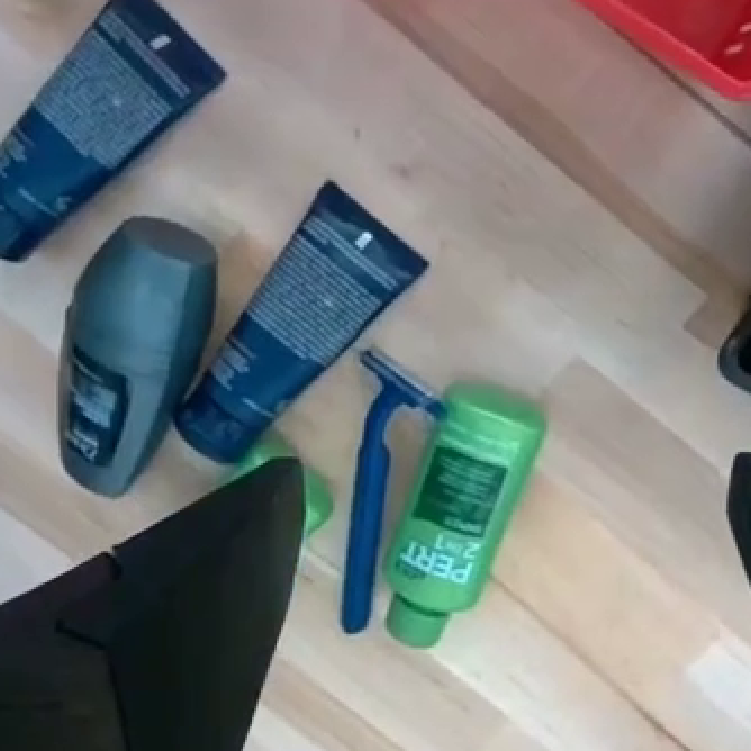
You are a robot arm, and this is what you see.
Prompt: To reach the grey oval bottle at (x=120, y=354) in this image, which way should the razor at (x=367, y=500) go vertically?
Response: up

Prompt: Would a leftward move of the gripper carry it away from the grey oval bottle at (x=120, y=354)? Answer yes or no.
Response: No.

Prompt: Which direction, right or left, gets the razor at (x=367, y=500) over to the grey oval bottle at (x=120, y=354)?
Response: left

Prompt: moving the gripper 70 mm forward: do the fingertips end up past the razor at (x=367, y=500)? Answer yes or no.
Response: No.

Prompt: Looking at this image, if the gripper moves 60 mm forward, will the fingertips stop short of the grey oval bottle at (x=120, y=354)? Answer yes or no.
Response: Yes.

